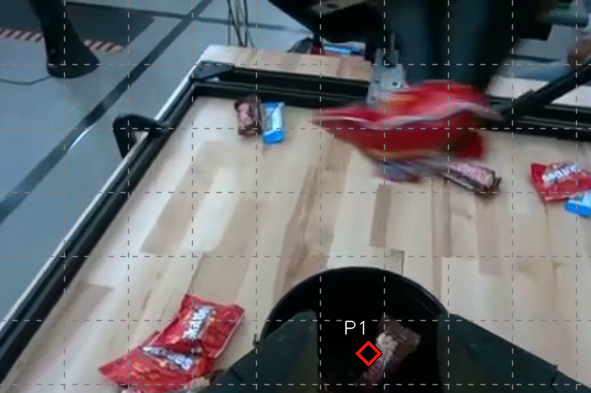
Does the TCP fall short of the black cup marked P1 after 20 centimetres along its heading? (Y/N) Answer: Y
